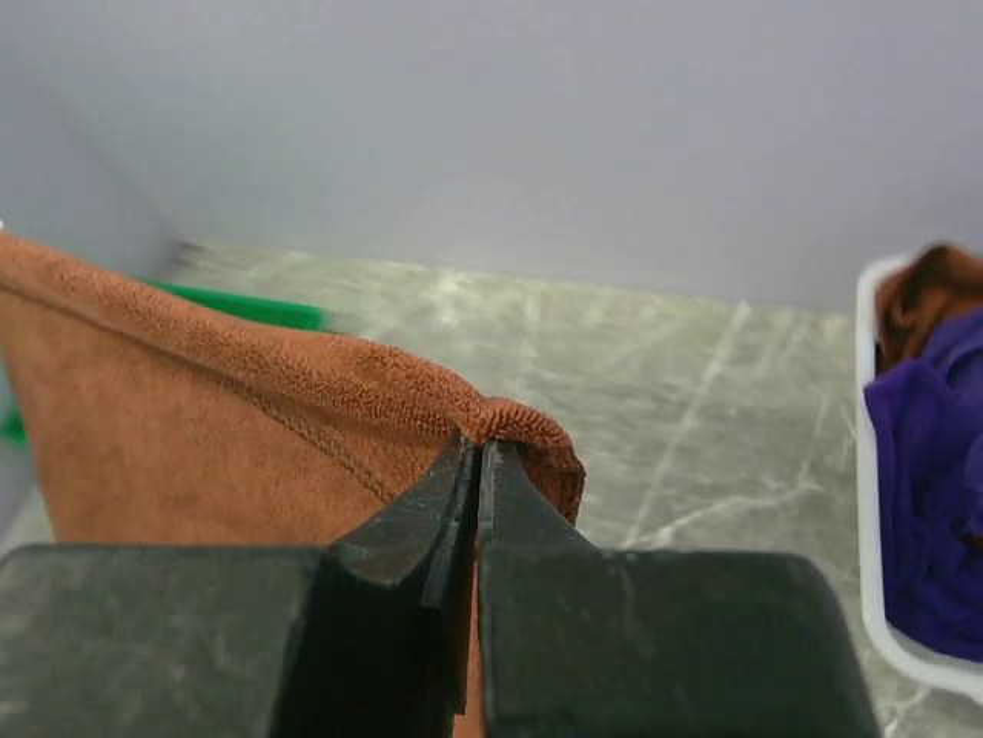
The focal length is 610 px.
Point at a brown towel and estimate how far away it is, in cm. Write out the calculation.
Location: (940, 285)
Edge pixels: (896, 273), (936, 323)
Size in the image = sqrt((936 - 896)**2 + (323 - 273)**2) = 64 px
True size ~ 5.2 cm
Distance from the camera = focal length * true size / size in the image = 610 * 5.2 / 64 = 49.6 cm
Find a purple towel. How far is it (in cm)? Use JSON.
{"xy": [926, 403], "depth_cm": 46.2}
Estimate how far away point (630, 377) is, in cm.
64.9
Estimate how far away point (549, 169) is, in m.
0.578
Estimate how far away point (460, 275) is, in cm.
76.9
